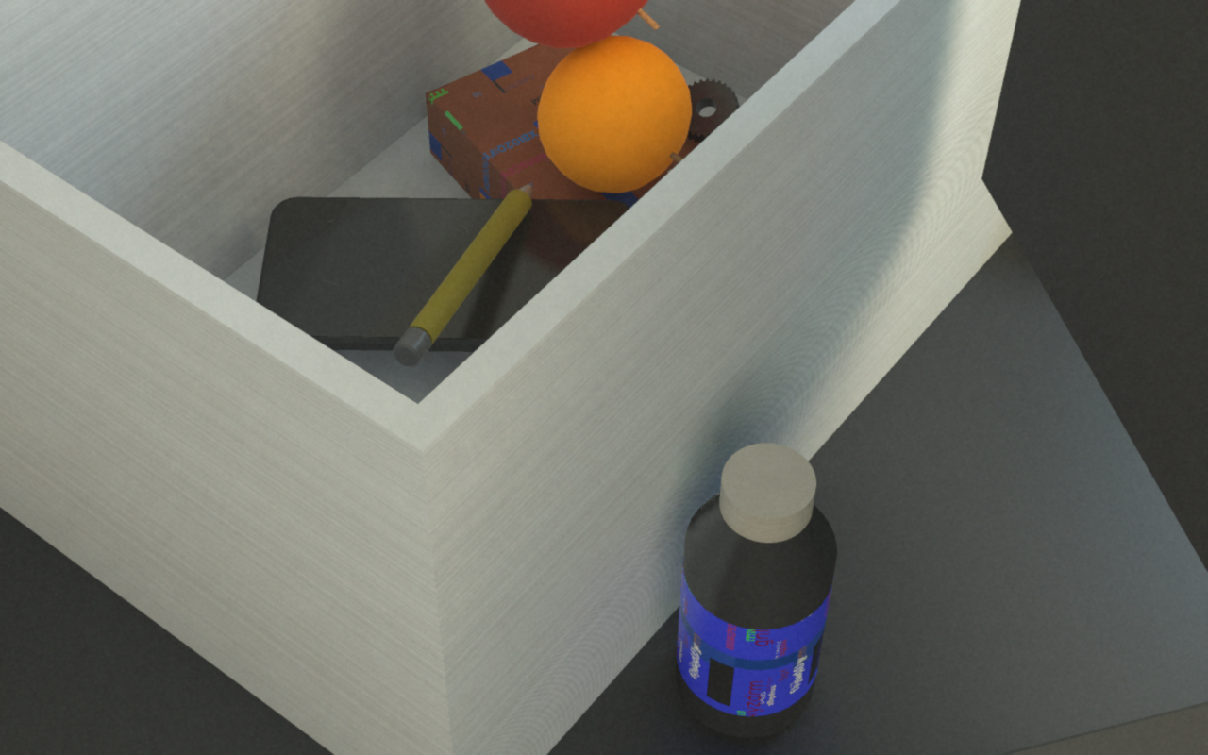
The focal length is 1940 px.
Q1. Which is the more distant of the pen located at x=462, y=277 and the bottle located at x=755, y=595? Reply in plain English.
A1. The pen is further away.

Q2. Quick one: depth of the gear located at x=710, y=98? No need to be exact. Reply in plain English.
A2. Approximately 32 inches.

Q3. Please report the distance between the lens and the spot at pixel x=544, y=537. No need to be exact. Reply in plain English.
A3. Approximately 23 inches.

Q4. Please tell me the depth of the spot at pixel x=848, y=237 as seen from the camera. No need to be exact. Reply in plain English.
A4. About 27 inches.

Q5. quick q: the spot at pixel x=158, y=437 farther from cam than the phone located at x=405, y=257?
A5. no

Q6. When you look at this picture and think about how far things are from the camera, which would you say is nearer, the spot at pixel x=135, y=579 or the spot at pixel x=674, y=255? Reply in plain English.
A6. The spot at pixel x=674, y=255 sits closer.

